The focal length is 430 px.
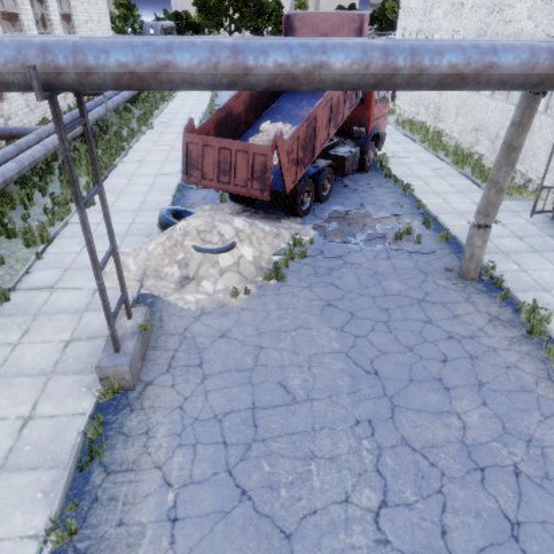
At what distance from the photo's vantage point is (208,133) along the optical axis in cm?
1334

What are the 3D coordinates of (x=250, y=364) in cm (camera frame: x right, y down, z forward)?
(-49, 168, 818)

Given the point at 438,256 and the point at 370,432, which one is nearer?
the point at 370,432

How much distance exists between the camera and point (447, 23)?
903 inches

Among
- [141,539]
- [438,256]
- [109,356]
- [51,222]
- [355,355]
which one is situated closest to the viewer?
[141,539]

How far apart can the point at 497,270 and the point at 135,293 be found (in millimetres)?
9229

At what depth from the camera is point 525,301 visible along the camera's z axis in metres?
9.43

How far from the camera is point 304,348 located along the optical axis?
857 cm

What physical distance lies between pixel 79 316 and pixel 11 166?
28.3 feet

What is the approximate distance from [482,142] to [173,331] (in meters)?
17.7

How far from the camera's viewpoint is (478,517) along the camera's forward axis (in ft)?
18.2

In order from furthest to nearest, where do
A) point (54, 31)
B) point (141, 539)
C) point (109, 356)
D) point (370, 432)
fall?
1. point (54, 31)
2. point (109, 356)
3. point (370, 432)
4. point (141, 539)

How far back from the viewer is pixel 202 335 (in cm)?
897

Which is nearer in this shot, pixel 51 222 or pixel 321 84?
pixel 321 84

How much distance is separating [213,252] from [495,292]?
23.1 feet

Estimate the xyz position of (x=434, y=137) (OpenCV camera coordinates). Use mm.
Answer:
(8658, -7659, 23365)

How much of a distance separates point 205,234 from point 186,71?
6133mm

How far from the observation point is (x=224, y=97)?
1457 inches

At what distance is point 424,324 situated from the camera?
922cm

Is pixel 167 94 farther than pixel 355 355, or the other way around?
pixel 167 94

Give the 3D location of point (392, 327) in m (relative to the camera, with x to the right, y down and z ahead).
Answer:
(2.51, 1.09, 9.15)

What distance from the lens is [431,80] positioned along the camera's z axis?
553cm

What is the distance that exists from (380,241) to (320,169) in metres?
3.35
